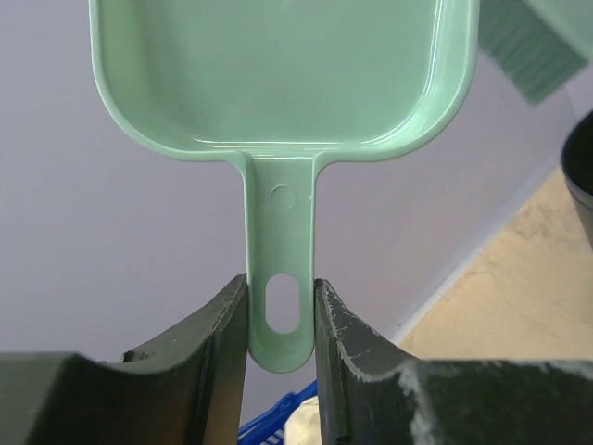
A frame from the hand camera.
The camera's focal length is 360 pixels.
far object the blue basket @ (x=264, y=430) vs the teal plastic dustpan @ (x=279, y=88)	The blue basket
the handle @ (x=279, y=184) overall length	8 cm
